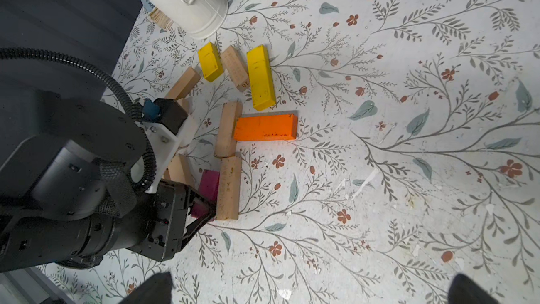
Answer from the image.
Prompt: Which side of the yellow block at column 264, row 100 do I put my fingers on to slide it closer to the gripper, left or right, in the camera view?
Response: left

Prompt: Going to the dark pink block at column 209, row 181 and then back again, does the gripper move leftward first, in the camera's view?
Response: yes

